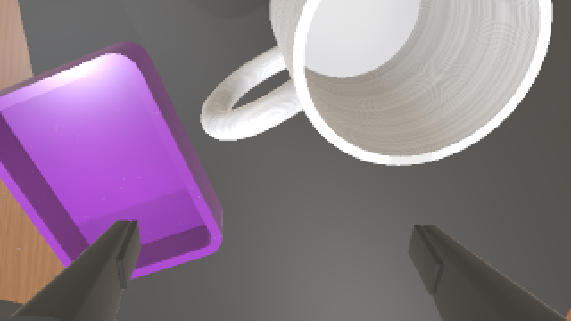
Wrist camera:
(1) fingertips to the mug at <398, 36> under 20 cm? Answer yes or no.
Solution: yes
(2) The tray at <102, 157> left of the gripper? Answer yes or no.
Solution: yes
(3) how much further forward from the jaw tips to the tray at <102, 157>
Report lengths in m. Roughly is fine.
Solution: It's 0.08 m.
